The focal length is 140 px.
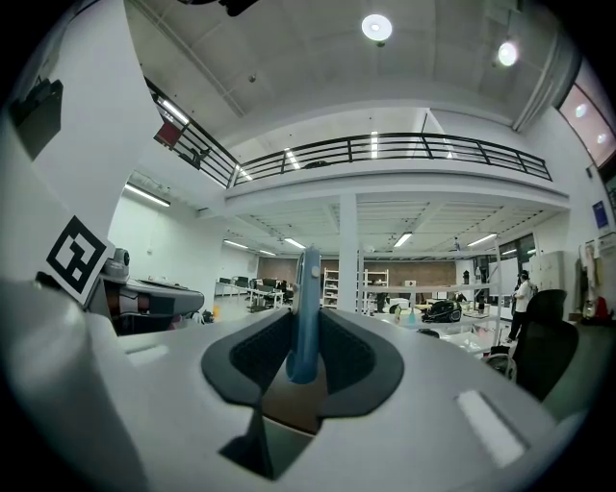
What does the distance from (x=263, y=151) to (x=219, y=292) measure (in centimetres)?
636.6

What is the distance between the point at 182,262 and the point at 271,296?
3278mm

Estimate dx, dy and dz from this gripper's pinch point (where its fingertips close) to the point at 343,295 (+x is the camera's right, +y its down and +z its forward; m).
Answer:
(0.404, 0.532, 1.395)

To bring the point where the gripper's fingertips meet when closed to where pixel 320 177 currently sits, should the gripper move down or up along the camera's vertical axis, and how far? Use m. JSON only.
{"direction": "up", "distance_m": 0.942}

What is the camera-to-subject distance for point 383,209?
2.48 metres

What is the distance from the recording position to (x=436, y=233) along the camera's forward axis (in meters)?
3.21

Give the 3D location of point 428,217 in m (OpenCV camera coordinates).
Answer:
(2.220, -0.444, 2.162)

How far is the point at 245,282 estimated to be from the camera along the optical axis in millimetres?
5506

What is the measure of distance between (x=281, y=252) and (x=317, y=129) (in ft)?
16.54

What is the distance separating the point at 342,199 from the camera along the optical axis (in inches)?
69.58

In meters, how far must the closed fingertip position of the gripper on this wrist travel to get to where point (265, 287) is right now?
5.39

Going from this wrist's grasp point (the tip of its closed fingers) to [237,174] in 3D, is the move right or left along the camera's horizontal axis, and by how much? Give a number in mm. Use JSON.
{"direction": "left", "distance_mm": 1589}

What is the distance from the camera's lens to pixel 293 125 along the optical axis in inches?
167.46

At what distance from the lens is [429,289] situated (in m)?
1.31

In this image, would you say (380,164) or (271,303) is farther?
(271,303)

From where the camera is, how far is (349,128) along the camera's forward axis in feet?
13.58

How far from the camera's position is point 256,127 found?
3083mm

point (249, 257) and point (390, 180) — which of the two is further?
point (249, 257)

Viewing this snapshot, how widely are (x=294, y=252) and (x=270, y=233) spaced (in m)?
2.38

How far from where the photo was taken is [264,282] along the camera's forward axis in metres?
5.36

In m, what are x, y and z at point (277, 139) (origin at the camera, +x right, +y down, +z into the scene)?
(-1.106, -3.912, 4.811)

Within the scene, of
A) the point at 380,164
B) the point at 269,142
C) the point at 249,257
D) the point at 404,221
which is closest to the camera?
the point at 380,164

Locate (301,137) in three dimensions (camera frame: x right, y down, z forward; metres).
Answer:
(-0.184, -3.897, 4.729)

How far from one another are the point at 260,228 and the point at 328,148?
2.55 meters

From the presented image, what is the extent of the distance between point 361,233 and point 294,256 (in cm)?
343.2

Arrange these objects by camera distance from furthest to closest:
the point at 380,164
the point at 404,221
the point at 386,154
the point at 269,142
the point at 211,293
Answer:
1. the point at 269,142
2. the point at 211,293
3. the point at 404,221
4. the point at 386,154
5. the point at 380,164
